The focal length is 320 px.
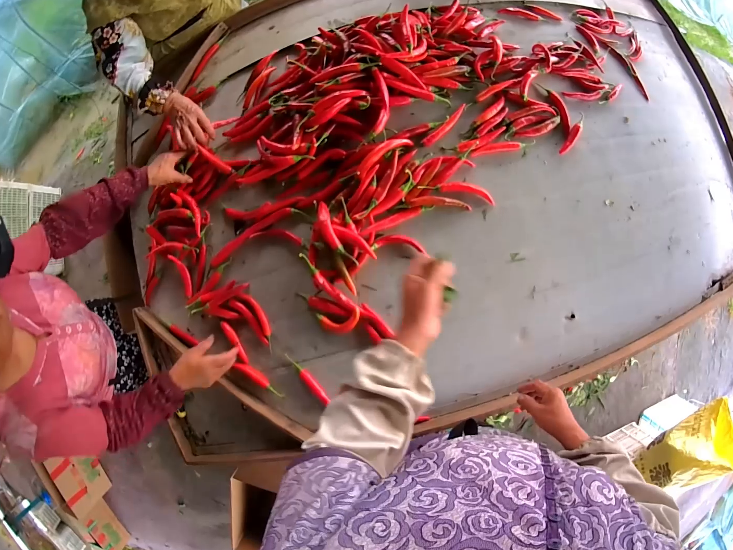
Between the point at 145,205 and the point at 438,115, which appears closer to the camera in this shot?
the point at 438,115

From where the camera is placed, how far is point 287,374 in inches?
25.78

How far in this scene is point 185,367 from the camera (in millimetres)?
541

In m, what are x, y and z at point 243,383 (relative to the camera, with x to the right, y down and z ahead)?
(-0.279, 0.240, 0.653)

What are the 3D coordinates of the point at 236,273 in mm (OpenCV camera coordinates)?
(-285, -6, 660)

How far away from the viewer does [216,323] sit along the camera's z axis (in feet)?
2.229

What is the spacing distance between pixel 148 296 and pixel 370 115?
71.0 cm

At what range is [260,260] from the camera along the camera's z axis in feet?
2.143

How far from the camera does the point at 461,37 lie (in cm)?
56.9

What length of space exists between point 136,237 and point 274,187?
45.7cm

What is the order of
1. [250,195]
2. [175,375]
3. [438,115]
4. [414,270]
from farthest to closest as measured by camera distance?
[250,195] > [438,115] > [175,375] > [414,270]

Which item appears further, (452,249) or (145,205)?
(145,205)

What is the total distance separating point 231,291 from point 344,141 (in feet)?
1.311

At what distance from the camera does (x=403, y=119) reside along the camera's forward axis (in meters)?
0.618

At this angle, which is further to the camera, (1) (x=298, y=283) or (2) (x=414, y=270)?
(1) (x=298, y=283)

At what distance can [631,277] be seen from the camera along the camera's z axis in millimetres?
556

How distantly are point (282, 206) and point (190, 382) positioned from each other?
1.343ft

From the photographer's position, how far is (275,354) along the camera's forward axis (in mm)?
654

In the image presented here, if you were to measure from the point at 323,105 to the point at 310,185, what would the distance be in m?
0.167

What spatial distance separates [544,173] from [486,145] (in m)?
0.137

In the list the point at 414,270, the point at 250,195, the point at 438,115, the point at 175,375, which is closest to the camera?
the point at 414,270

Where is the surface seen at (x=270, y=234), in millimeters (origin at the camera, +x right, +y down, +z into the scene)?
(-200, -85, 645)

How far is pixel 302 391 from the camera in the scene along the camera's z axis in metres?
0.654
